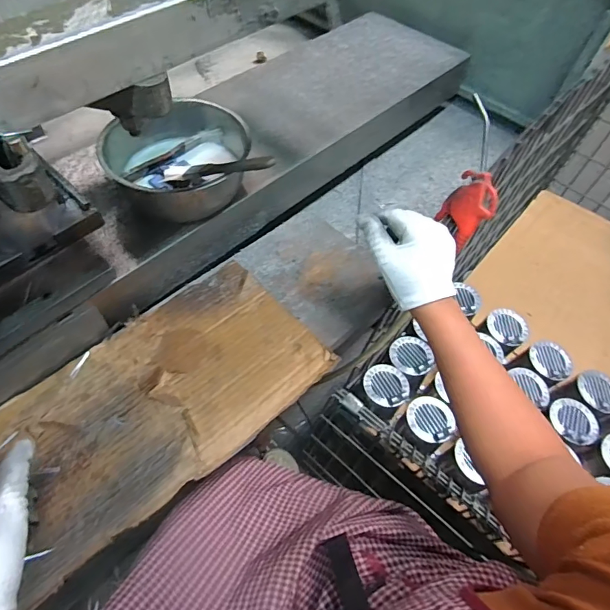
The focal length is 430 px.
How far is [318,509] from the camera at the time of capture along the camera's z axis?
565 mm

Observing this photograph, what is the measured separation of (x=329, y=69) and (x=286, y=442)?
94.5cm

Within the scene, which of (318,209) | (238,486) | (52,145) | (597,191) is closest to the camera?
(238,486)

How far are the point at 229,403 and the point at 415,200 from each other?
53.3cm

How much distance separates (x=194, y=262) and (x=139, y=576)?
0.38 metres

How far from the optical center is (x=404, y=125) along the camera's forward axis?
2.522ft

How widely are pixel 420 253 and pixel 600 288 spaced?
2.756ft

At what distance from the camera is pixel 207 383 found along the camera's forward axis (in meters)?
0.49

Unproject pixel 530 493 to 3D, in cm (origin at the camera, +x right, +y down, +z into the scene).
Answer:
(19.9, 16.7, 38.6)

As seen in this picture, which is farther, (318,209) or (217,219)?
(318,209)

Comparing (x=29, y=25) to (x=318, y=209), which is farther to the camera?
(x=318, y=209)

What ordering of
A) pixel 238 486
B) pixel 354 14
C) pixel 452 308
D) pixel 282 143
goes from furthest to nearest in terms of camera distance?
pixel 354 14 → pixel 282 143 → pixel 238 486 → pixel 452 308

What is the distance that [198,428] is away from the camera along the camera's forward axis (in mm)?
457

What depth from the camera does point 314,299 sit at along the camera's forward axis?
0.57 m

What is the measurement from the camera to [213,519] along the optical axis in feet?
1.75

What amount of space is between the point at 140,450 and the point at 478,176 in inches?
19.17

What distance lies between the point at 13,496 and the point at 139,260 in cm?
30.3

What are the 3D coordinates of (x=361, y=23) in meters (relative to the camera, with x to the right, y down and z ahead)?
(0.118, -0.600, 0.922)

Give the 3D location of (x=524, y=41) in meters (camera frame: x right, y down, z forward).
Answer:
(0.383, -0.461, 0.774)

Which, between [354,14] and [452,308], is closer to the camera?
[452,308]

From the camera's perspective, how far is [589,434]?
2.585 feet

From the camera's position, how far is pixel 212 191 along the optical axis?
52.4 centimetres

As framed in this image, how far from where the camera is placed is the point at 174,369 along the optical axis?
49.9 cm
